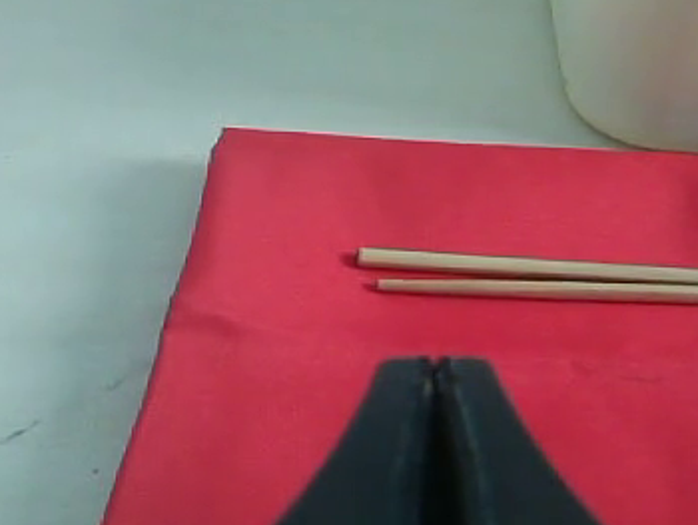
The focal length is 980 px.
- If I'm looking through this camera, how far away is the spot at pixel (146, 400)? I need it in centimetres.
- It's about 32.2 cm away.
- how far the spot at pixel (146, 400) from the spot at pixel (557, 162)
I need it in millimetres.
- It's about 197 mm.
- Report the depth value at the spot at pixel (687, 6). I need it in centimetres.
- 40.9 cm from the camera.
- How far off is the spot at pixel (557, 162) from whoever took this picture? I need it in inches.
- That's 16.3 in.
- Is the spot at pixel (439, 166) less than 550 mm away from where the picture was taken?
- yes
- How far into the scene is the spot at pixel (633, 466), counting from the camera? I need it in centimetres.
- Roughly 31.8 cm.
